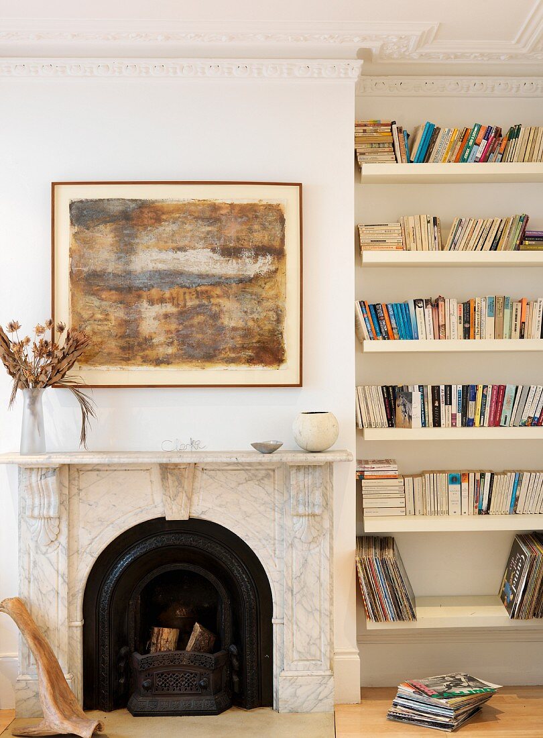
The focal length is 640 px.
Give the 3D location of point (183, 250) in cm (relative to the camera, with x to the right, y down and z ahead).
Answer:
(-39, -52, 278)

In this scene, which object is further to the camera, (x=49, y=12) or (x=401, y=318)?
(x=401, y=318)

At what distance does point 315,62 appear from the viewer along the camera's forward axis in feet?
9.17

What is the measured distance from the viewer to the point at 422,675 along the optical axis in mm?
3070

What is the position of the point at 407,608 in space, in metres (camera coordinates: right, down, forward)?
(0.59, 1.05, 2.79)

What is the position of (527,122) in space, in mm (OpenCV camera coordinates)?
(1266, -1220, 3150)

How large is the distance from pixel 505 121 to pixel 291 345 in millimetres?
1596

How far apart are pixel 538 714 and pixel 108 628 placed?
73.9 inches

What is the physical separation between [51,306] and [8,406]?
0.48 metres

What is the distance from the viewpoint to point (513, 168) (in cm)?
293

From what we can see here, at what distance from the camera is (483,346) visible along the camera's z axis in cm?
291

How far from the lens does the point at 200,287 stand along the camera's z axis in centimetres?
279

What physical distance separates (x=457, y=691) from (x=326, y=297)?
176 centimetres

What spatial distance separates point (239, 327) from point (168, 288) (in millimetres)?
355

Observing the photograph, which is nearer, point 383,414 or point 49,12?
point 49,12

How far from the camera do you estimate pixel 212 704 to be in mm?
2674

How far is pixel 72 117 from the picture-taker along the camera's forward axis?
9.18 ft

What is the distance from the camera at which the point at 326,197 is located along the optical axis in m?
2.83

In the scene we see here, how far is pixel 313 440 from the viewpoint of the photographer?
2.62 metres

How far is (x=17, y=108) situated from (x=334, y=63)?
1407 mm
